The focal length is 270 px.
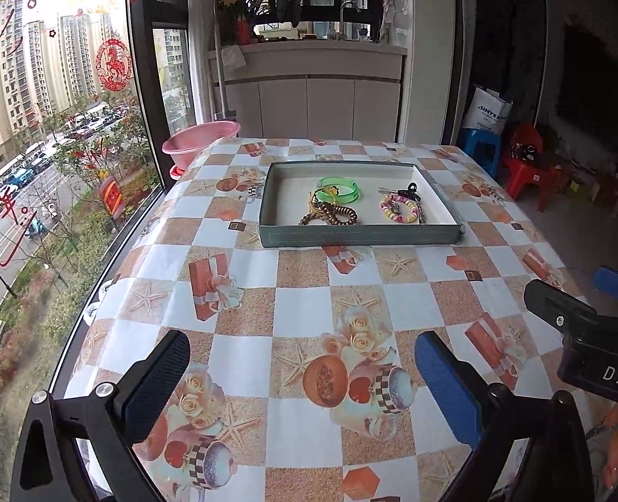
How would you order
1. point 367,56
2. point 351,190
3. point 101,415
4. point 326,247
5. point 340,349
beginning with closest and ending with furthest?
point 101,415 → point 340,349 → point 326,247 → point 351,190 → point 367,56

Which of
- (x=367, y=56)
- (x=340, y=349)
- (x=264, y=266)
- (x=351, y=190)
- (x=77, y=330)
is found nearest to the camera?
(x=340, y=349)

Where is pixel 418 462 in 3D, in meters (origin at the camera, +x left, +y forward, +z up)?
(-0.096, 0.165, -0.181)

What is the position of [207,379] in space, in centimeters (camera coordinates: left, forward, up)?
(9.7, 22.5, -12.4)

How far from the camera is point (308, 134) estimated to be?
1.643 metres

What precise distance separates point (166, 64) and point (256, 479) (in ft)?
5.522

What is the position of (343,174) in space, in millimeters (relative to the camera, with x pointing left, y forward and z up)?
(-70, 519, 151)

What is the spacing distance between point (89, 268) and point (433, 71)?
1957 millimetres

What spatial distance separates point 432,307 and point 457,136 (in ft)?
5.453

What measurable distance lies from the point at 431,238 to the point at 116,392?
0.393m

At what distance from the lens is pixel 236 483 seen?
6.07 inches

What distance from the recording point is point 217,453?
0.567 feet

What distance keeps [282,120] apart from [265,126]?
11.8 cm

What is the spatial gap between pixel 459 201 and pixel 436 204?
0.293 feet

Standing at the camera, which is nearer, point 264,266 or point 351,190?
point 264,266

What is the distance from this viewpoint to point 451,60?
1.120 metres

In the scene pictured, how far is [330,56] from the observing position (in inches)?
50.01

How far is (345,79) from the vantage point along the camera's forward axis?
1376 mm

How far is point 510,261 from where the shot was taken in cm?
34.3

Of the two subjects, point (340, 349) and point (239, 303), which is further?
point (239, 303)

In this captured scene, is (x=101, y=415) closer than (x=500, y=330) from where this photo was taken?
Yes

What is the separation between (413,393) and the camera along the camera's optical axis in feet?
0.709

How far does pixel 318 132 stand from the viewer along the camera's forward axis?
163.4 centimetres
